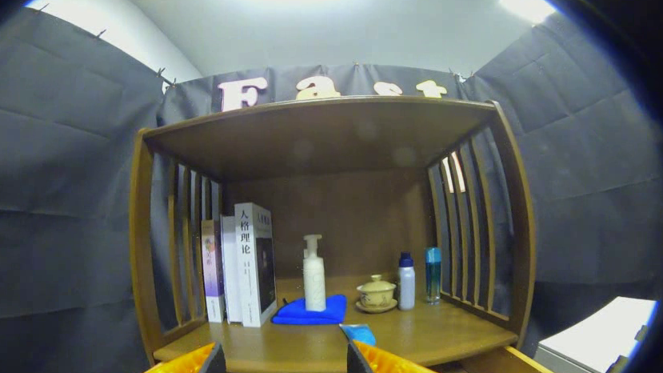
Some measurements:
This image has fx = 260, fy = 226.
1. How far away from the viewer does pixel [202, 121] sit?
That's 0.325m.
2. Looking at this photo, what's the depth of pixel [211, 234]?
About 0.456m from the camera.
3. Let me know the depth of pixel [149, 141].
I'd estimate 0.333m.
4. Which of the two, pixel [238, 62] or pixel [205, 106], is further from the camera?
I think pixel [238, 62].
